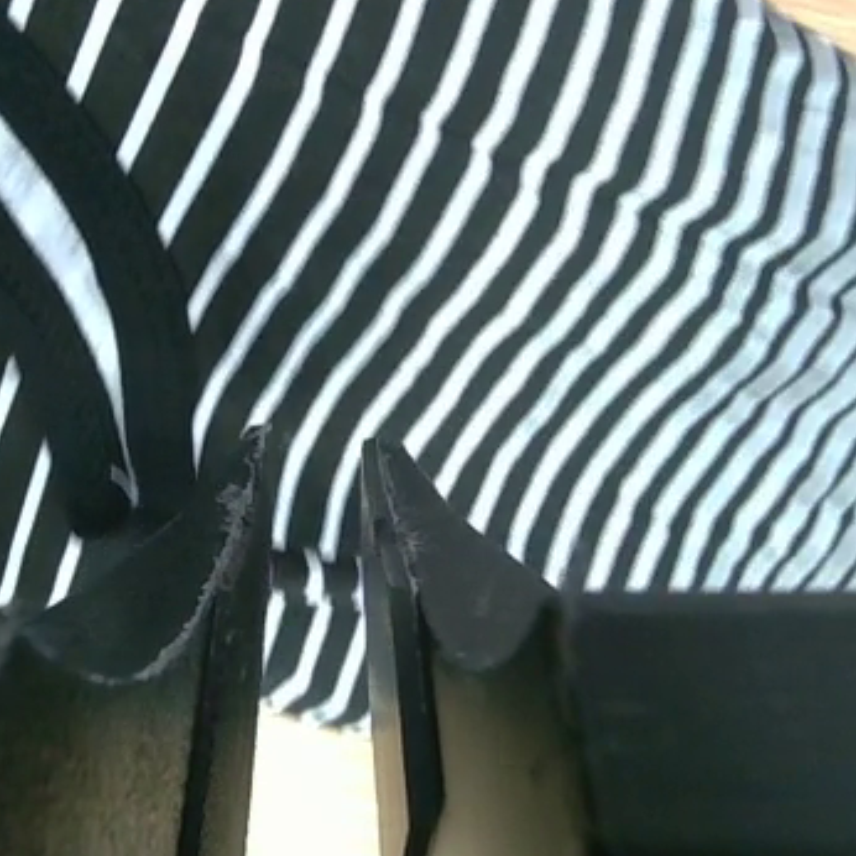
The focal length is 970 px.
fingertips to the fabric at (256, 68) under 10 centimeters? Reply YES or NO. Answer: YES.
